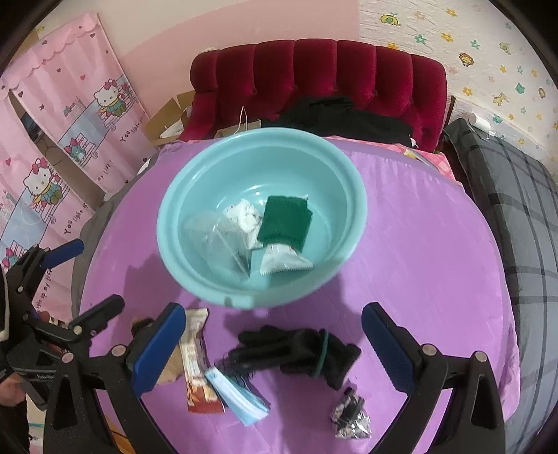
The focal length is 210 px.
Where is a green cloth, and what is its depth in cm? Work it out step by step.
Position in the image: (287, 216)
Opposite edges: (263, 217), (308, 228)
Span in the image = √((308 − 263)² + (228 − 217)²) = 46 px
Real span ≈ 6.4 cm
Depth = focal length × real span / span in the image = 210 × 6.4 / 46 = 29.2 cm
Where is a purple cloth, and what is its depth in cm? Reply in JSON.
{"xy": [427, 257], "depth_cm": 26.6}
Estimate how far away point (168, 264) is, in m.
0.226
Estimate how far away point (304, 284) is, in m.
0.196
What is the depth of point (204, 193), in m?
0.327
